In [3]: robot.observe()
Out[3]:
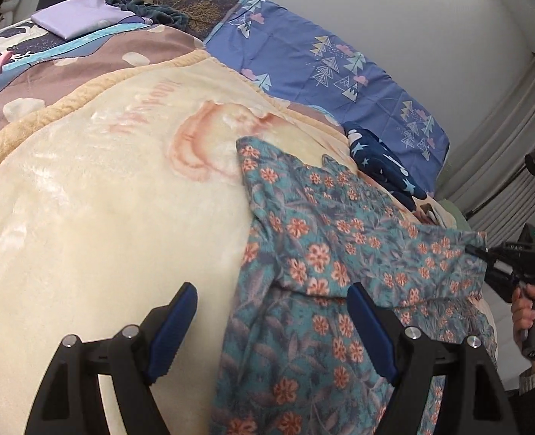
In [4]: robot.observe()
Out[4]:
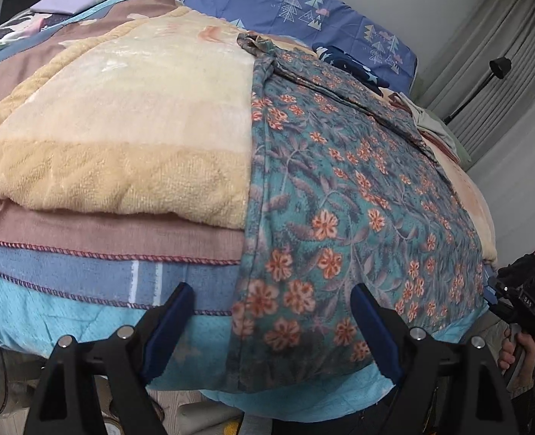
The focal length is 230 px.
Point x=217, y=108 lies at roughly 17.4 cm from the camera.
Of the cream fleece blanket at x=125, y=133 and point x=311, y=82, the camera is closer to the cream fleece blanket at x=125, y=133.
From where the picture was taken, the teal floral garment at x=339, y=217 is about 14.7 cm away.
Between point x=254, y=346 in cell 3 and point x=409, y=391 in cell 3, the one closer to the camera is point x=409, y=391 in cell 3.
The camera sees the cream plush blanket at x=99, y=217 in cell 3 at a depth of 13.3 cm.
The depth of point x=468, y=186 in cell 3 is 118.1 cm.
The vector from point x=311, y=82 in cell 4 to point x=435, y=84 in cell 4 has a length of 178.3 cm.
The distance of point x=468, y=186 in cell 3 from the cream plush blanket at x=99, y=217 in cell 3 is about 186.9 cm.
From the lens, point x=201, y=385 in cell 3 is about 9.5 cm away.
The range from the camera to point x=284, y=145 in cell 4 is 16.8 cm.
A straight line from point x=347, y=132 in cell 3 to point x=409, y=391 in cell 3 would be 83.1 cm long.
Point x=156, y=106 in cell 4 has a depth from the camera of 15.4 cm.
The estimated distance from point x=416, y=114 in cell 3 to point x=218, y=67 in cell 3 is 113.7 cm.
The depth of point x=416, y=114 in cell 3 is 106.7 cm.
